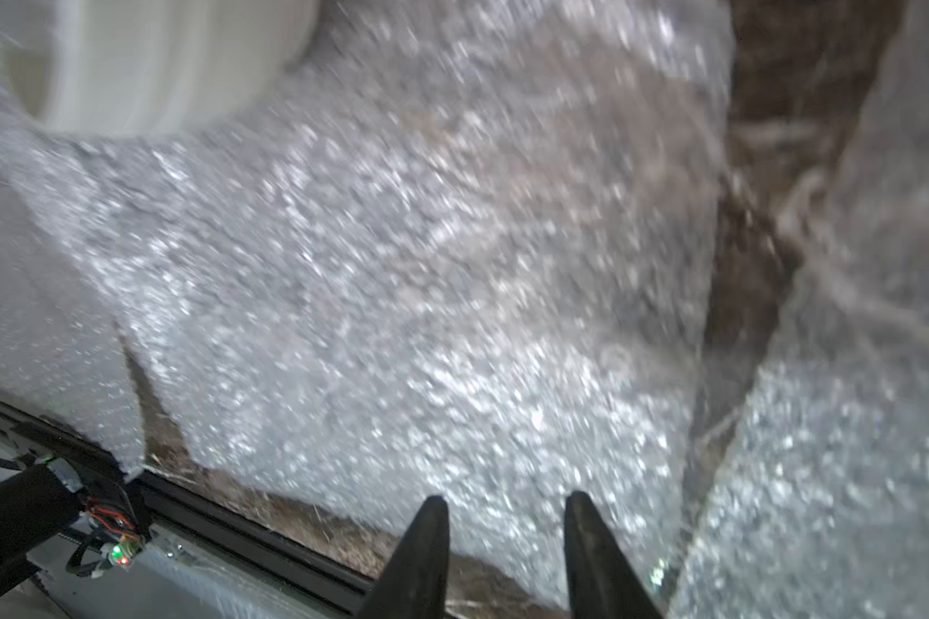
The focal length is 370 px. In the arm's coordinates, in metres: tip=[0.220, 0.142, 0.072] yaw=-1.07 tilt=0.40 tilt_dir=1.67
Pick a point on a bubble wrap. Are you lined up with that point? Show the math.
Bubble wrap: pixel (402, 273)
Going straight down, the gripper lands at: (563, 389)
Gap right in the image: about -0.071 m
Gap up in the image: about 0.039 m
Image right, in the arm's axes = (cos(yaw), sin(yaw)) = (cos(-1.07), sin(-1.07)) = (0.480, -0.877)
Image up, in the arm's axes = (-sin(yaw), cos(yaw)) = (0.877, 0.480)
Move = gap right * image right + gap up * image up = -0.071 * (0.480, -0.877) + 0.039 * (0.877, 0.480) = (0.000, 0.081) m
Goal = tip + move = (0.220, 0.142) + (0.000, 0.081) = (0.220, 0.223) m
Length of the move = sqrt(0.000^2 + 0.081^2) = 0.081 m
Lined up (within 0.02 m)? 0.081 >= 0.02, so no
